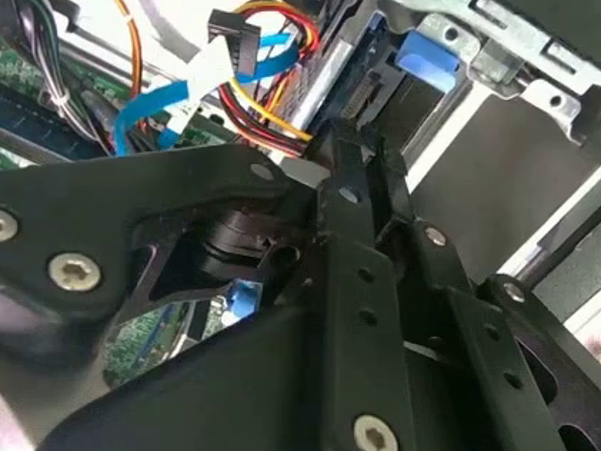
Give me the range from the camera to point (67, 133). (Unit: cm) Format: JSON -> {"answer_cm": 31.6}
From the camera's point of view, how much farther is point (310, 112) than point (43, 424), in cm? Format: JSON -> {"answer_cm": 10.7}
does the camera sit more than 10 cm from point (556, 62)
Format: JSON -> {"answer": true}
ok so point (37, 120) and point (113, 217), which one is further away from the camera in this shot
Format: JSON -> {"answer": "point (37, 120)"}
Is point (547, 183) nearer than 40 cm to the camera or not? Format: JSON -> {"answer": true}
